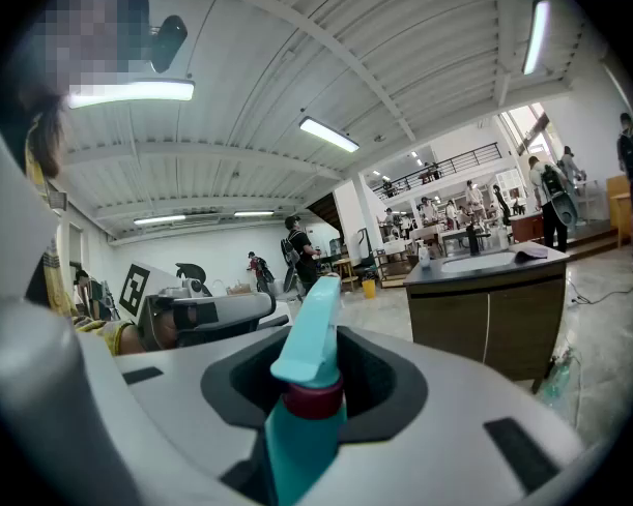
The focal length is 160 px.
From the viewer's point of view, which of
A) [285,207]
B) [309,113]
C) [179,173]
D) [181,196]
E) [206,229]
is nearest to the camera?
[309,113]

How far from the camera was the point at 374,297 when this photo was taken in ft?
8.46

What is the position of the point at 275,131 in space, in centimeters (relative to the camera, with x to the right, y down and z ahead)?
(-58.7, -172.9, 185.5)

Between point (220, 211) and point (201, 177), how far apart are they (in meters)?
1.69

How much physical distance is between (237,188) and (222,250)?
6.511ft

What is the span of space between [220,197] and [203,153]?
1.71 meters

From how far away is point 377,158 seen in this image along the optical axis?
2924 millimetres

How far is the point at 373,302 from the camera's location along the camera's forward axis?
236.3 cm

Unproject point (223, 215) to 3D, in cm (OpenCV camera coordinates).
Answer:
(-260.4, -103.8, 392.4)

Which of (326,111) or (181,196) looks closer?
(326,111)

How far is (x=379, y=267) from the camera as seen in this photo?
3.07 m

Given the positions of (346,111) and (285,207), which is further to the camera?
(285,207)

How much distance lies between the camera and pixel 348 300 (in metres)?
2.82

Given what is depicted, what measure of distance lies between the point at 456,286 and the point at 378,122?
275.1 centimetres

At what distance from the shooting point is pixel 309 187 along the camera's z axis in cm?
417.3

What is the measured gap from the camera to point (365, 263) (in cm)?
410.4

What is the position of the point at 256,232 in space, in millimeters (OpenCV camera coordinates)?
(-1895, -652, 4725)

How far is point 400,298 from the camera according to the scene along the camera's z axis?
7.137 feet

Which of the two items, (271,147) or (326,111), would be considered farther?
(271,147)

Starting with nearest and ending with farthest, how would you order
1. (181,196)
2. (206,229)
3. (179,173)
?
(179,173) < (181,196) < (206,229)

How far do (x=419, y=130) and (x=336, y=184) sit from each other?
2229 millimetres

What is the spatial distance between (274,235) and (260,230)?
47.0 centimetres

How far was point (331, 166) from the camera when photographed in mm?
3250
